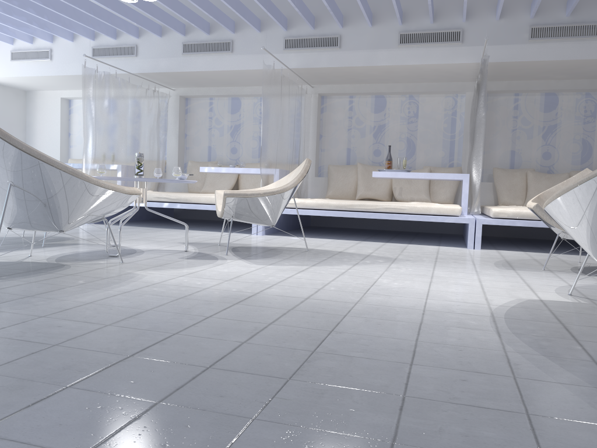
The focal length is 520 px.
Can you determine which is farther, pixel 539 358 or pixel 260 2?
pixel 260 2

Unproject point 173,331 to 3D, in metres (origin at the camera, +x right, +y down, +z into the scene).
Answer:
(-0.42, 0.36, 1.73)

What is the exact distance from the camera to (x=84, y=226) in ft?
19.3

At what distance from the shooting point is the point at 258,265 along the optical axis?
3.32 metres

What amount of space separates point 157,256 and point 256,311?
1.71m

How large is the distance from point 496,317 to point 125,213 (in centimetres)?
278

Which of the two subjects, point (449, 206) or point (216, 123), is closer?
point (449, 206)

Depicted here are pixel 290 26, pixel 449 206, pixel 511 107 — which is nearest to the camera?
pixel 449 206

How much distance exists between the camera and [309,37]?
6.28 metres

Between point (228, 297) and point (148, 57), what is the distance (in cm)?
556

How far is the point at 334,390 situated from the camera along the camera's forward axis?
50.1 inches

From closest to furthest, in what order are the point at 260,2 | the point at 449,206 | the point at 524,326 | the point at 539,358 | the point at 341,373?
the point at 341,373 → the point at 539,358 → the point at 524,326 → the point at 449,206 → the point at 260,2

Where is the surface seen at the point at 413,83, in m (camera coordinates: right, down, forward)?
(1.55, -1.89, 6.95)

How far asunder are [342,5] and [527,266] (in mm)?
3945

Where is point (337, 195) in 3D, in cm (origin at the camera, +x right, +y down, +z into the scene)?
(54, -40, 714)

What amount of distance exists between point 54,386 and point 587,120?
23.1 feet

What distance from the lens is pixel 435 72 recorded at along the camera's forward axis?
20.6 ft

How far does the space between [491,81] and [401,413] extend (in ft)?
20.9

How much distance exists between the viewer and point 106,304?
82.0 inches

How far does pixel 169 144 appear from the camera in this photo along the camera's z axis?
803cm

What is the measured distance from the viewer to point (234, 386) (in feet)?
4.17

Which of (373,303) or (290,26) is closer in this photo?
(373,303)

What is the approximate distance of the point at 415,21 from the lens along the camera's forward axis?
234 inches
